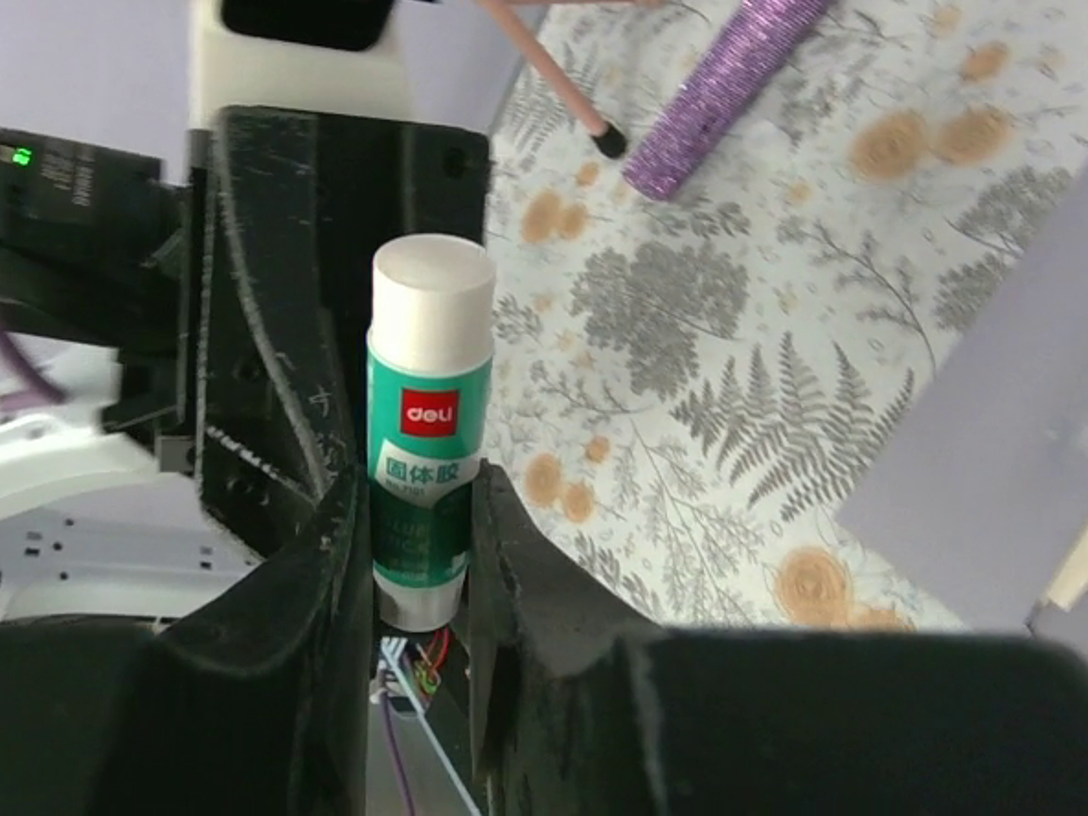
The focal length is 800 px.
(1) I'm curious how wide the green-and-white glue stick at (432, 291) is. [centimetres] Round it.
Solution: 2 centimetres
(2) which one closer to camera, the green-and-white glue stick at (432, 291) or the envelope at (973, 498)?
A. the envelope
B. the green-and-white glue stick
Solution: B. the green-and-white glue stick
